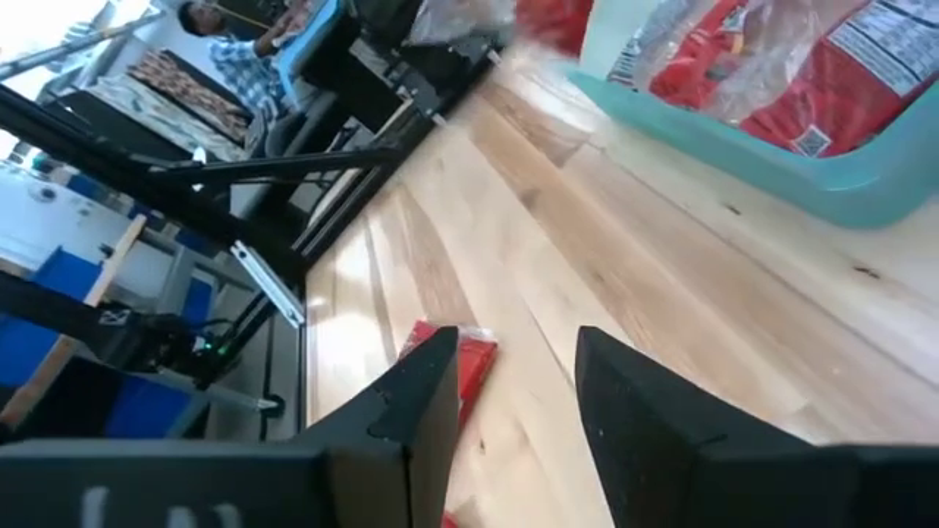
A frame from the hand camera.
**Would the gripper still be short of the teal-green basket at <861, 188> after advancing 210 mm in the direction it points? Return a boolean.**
false

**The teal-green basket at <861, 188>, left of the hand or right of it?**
right

